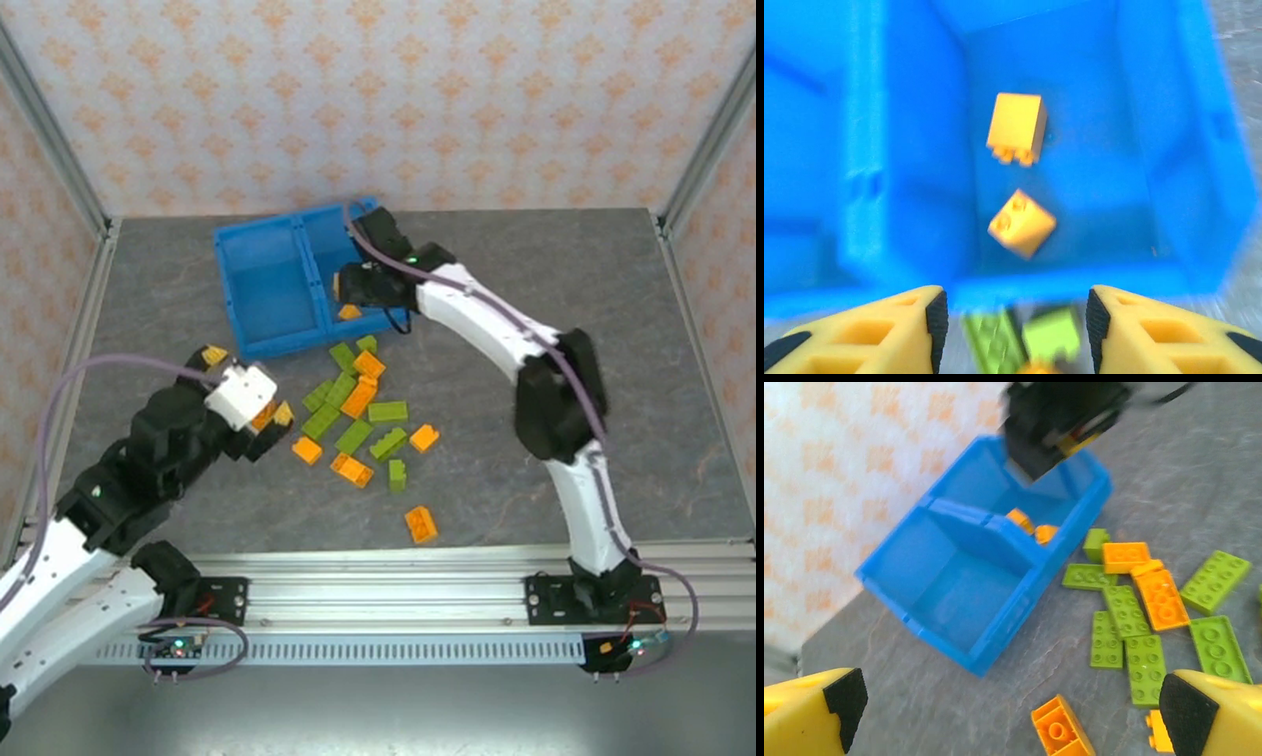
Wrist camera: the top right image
[request] How far does the TCP still need to travel forward to reach the level of the blue bin at <1169, 155>? [centimetres] Return JSON.
[reply] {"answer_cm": 7.6}
[request] which way to nudge the arm for the blue bin at <1169, 155>, left or right
Return JSON.
[reply] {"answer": "right"}
